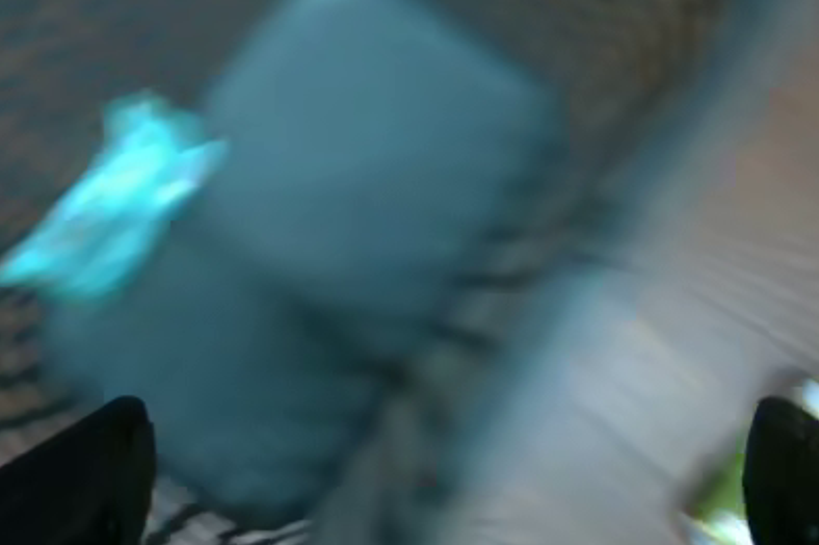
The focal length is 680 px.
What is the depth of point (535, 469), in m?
0.47
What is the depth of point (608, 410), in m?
0.48
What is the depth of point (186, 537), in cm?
36.7
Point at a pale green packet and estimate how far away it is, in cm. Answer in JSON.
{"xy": [88, 246], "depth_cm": 42.1}
